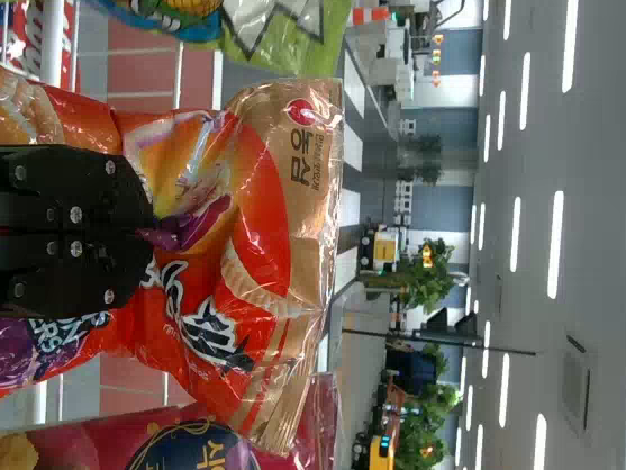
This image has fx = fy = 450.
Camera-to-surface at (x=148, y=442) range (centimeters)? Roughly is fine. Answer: 22
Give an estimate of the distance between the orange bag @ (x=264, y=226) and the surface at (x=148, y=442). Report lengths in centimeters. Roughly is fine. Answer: 14
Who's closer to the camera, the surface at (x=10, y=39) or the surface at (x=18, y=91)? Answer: surface at (x=18, y=91)
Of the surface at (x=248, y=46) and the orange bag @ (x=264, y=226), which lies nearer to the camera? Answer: orange bag @ (x=264, y=226)
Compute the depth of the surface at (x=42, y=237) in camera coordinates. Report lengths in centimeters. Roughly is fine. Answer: 12
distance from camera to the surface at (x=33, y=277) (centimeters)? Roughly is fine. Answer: 12
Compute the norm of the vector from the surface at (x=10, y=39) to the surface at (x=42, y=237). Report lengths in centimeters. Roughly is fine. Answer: 24
